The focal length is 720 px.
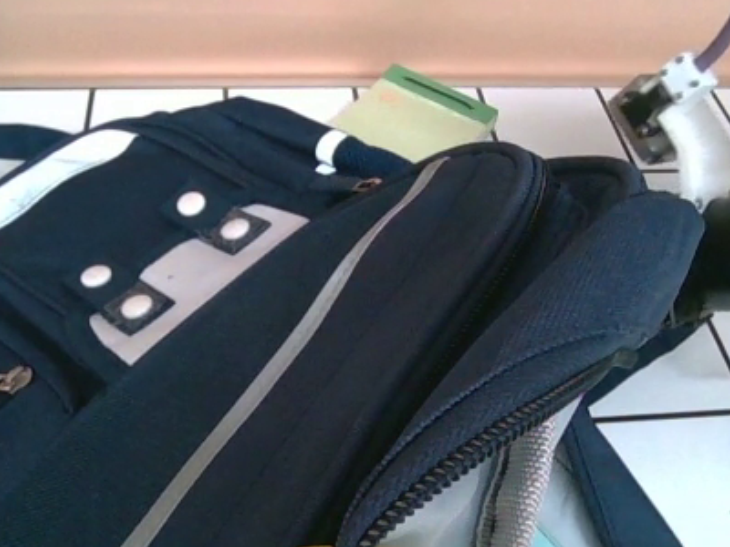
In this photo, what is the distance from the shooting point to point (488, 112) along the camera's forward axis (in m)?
0.55

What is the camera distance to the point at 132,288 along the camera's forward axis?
38.4cm

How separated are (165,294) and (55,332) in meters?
0.06

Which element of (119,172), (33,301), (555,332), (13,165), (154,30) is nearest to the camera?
(555,332)

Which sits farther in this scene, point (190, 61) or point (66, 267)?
point (190, 61)

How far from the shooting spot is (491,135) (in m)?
0.56

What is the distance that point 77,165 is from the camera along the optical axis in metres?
0.42

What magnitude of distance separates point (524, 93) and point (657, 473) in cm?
32.4

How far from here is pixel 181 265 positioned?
0.40 m

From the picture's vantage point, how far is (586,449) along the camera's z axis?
0.35m

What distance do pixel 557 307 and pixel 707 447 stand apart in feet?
1.16

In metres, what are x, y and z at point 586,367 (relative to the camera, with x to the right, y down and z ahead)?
(0.029, 0.012, 0.094)

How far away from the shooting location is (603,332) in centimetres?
9.8

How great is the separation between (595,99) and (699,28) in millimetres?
112

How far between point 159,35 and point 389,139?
19.9 centimetres

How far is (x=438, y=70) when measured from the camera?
60.7cm

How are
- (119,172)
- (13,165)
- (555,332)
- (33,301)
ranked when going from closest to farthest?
(555,332) → (33,301) → (119,172) → (13,165)

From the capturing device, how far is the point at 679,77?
1.197 ft

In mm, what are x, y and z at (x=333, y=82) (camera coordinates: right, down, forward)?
(-26, -149, 580)

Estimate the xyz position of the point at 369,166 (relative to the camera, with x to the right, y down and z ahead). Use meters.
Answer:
(0.002, -0.060, 0.417)

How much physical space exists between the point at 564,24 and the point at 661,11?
7.9 cm

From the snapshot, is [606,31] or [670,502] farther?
[606,31]

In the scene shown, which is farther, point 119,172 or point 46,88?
point 46,88
